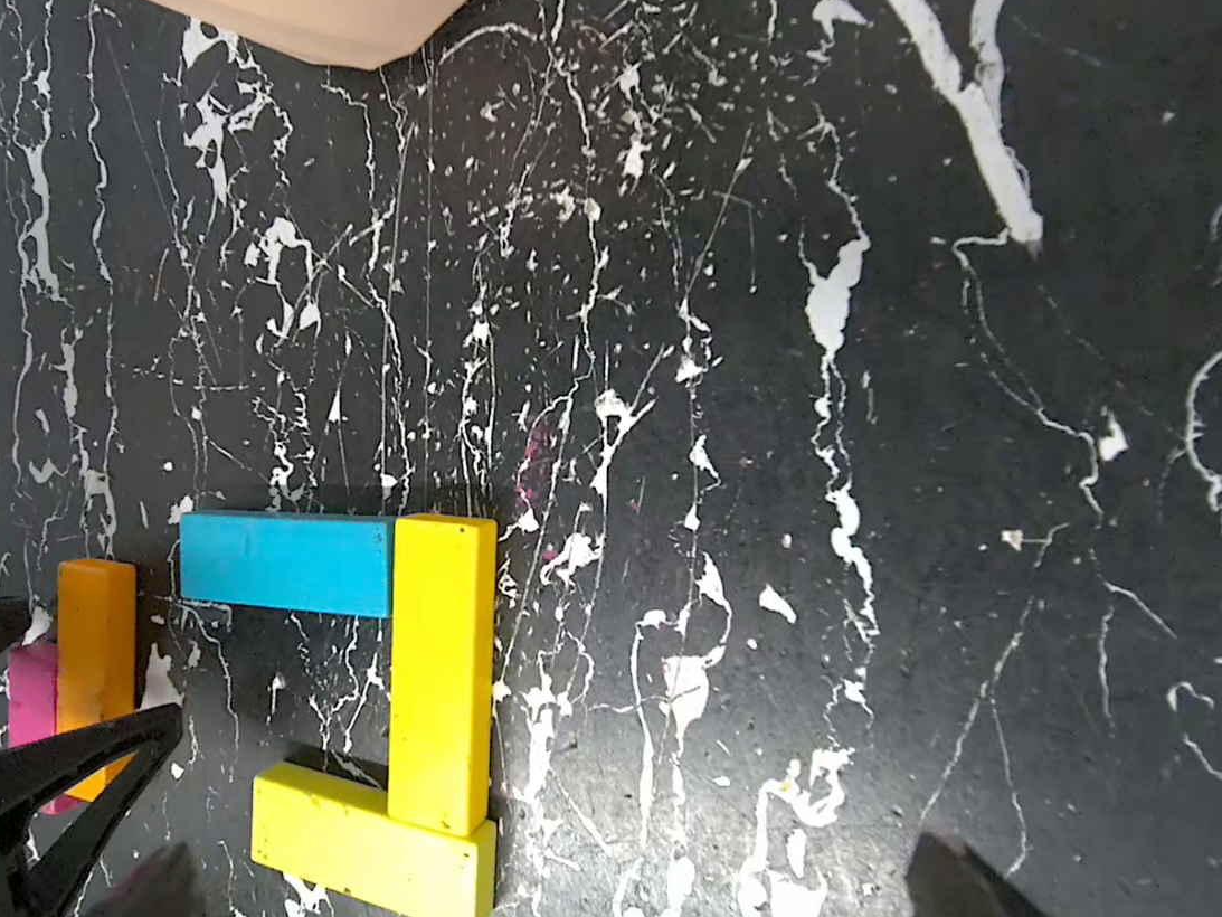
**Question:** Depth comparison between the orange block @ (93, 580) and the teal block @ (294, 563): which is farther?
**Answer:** The orange block.

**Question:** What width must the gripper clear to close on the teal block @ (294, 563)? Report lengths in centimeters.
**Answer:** About 3.0 centimeters.

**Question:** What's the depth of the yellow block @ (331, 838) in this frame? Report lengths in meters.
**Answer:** About 0.251 meters.

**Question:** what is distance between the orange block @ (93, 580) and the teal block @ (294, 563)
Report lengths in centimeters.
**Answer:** About 10.0 centimeters.

